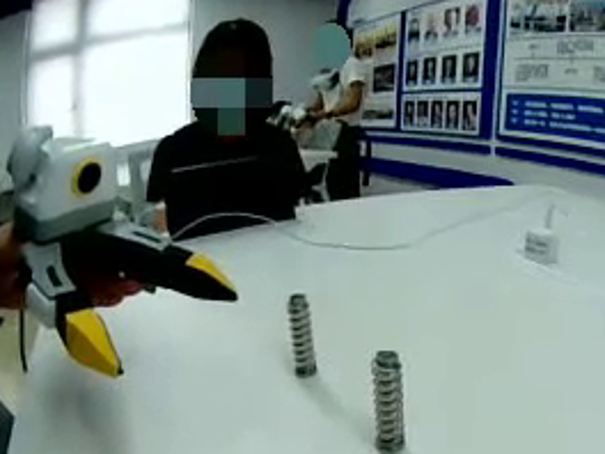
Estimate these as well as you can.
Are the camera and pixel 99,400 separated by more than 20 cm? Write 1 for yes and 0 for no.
1
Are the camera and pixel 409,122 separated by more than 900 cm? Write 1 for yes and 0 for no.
0
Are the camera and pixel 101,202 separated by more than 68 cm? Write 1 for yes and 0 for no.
0
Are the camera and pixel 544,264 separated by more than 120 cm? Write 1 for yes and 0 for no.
0
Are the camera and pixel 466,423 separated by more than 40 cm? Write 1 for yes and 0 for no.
0
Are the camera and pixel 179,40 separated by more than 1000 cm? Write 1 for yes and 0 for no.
0
